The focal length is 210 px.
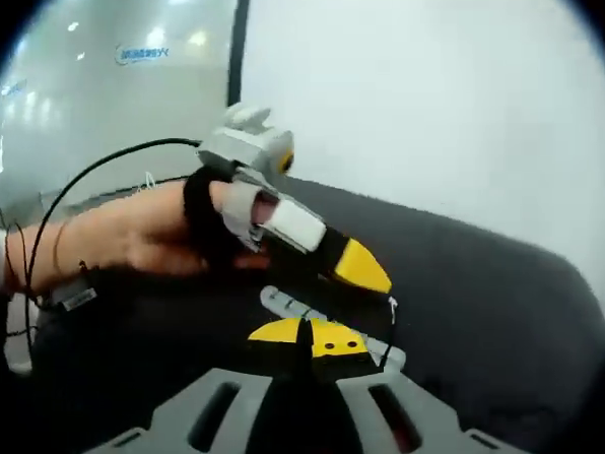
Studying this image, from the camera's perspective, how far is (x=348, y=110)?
507 mm

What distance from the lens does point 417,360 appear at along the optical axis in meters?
0.12

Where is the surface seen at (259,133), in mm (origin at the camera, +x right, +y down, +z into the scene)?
(-36, -76, 162)

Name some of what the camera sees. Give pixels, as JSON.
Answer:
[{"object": "dark cloth-covered bench", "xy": [493, 313]}, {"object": "blue printed sign", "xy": [142, 52]}, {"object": "glass wall", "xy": [107, 88]}]

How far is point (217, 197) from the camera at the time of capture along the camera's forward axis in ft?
0.45

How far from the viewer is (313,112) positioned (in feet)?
1.92

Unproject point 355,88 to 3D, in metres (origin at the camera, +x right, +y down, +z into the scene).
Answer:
(0.138, -0.364, 0.469)

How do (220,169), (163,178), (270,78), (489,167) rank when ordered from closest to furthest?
(220,169), (489,167), (270,78), (163,178)

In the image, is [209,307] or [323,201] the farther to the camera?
[323,201]

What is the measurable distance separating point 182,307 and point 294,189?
44.5 cm

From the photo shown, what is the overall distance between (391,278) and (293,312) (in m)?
0.12

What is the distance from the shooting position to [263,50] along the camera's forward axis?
0.63m

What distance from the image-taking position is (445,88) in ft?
1.05

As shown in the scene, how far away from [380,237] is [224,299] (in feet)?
0.76

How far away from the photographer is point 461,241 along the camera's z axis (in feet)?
0.97

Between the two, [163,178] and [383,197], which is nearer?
[383,197]

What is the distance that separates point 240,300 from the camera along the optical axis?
17.7cm

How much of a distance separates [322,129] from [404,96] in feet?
0.86
